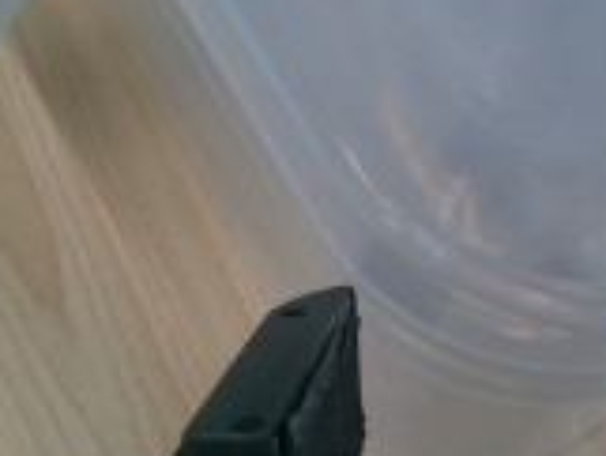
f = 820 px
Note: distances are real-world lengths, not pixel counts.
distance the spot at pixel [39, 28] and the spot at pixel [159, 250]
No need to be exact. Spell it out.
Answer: Eight centimetres.
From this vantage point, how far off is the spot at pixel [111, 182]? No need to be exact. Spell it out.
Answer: Twenty-three centimetres.
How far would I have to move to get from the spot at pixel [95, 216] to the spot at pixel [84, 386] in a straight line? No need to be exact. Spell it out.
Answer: Four centimetres.
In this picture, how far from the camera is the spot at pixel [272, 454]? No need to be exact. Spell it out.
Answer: Seven centimetres.
